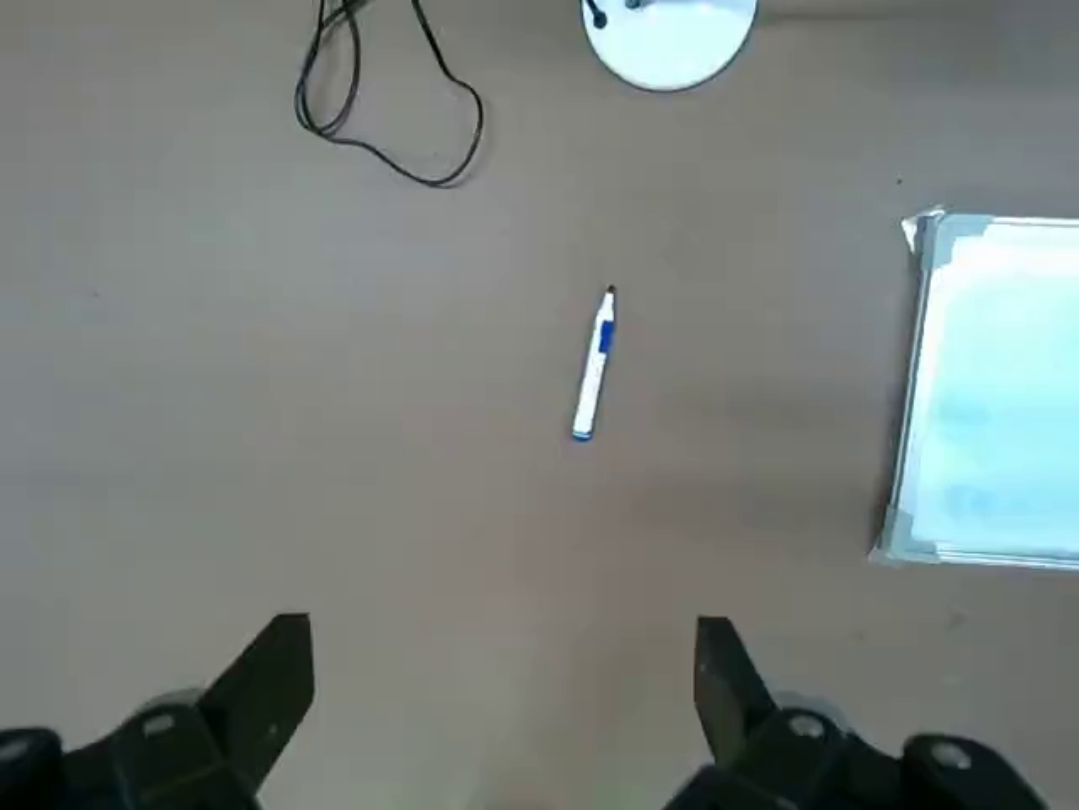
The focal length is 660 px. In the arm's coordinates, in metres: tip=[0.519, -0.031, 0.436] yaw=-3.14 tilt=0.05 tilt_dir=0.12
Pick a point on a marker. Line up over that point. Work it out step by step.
Marker: pixel (592, 365)
Going straight down, the gripper lands at: (567, 406)
Offset right in the image: about 0.022 m
Offset up in the image: about 0.037 m
Image right, in the arm's axes = (cos(yaw), sin(yaw)) = (cos(-3.14), sin(-3.14)) = (-1.000, -0.002)
Image up, in the arm's axes = (-sin(yaw), cos(yaw)) = (0.002, -1.000)
Move = offset right * image right + offset up * image up = 0.022 * (-1.000, -0.002) + 0.037 * (0.002, -1.000) = (-0.022, -0.037) m
Target = tip + move = (0.519, -0.031) + (-0.022, -0.037) = (0.497, -0.068) m
Distance to move = sqrt((-0.022)^2 + (-0.037)^2) = 0.043 m
Already lined up (within 0.02 m)? 0.043 >= 0.02, so no
